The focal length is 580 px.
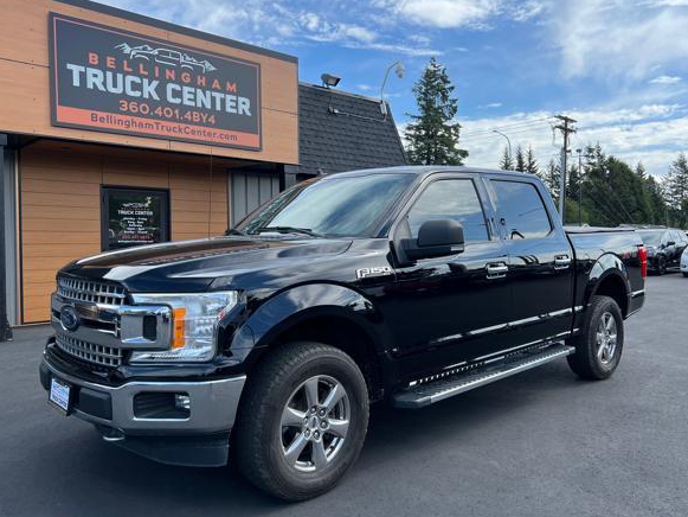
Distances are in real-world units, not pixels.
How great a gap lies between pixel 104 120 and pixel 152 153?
1.44 meters

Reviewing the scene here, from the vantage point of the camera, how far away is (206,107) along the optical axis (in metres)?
9.85

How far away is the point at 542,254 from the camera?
195 inches

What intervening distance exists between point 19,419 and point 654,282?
17.0 m

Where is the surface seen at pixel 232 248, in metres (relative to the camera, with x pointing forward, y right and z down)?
(3.43, -0.66, -0.06)

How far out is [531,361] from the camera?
4715mm

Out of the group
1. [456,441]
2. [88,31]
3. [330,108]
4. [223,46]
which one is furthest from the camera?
[330,108]

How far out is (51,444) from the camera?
420 cm

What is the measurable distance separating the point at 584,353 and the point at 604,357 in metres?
0.39

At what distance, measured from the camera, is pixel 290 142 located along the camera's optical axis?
11.1 m

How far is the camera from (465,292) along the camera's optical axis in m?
4.15

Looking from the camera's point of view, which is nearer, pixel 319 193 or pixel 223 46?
pixel 319 193

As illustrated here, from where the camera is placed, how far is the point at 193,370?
288cm

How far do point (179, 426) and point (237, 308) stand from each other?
2.09 feet

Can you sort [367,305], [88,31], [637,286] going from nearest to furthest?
[367,305] → [637,286] → [88,31]

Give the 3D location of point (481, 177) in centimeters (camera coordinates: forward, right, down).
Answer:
(471, 112, -66)

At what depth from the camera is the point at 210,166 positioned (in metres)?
10.7

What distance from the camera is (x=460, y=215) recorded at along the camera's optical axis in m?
4.39

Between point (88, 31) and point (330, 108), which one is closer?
point (88, 31)

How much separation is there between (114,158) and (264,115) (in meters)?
2.80

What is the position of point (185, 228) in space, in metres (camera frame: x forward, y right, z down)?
(11.38, -3.13, -0.60)

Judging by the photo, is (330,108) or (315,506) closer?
(315,506)

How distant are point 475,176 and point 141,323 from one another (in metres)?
2.89
